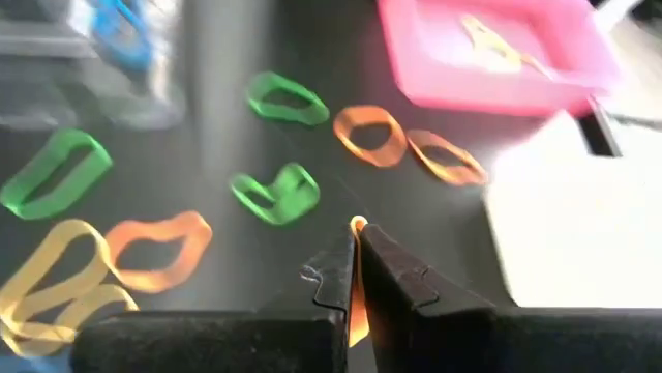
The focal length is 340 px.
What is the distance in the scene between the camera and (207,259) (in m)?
0.246

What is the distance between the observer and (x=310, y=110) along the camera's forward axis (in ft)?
1.072

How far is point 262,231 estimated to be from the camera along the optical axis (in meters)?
0.265

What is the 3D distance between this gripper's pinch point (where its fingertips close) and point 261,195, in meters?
0.181

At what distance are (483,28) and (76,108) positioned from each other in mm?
474

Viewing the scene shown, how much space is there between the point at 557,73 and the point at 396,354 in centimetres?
49.6

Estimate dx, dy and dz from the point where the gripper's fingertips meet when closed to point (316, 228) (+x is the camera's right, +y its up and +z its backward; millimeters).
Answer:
(-22, -18, -168)

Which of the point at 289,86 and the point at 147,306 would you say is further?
the point at 289,86

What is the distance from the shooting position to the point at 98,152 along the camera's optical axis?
10.26 inches

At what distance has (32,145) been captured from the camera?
0.251 metres

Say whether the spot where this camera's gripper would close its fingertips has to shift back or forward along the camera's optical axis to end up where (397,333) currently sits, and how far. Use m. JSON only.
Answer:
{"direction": "back", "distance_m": 0.040}

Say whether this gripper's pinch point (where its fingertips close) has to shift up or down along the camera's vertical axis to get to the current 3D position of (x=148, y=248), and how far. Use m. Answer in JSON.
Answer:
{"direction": "down", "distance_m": 0.028}

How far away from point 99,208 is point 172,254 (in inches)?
2.50

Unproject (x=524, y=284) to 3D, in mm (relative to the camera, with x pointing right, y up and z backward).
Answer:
(166, -85, -283)

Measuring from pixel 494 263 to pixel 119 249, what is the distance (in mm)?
307

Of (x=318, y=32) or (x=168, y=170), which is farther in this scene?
(x=318, y=32)

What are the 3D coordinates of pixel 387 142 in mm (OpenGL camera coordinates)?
(57, 41, -332)

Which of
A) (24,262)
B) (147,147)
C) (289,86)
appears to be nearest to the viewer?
(24,262)

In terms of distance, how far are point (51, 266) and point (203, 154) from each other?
0.127m

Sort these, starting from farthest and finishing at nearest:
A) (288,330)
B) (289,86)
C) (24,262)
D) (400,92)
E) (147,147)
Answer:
1. (400,92)
2. (289,86)
3. (147,147)
4. (24,262)
5. (288,330)

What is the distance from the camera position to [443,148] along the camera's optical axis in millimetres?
347

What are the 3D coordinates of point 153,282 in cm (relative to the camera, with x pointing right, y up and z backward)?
(-12.2, -6.8, -23.1)

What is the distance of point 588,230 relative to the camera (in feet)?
1.096

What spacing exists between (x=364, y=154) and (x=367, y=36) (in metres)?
0.162

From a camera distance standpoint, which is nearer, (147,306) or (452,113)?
(147,306)

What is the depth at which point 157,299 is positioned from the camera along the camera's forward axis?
0.748 feet

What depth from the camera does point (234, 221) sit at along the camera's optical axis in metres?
0.263
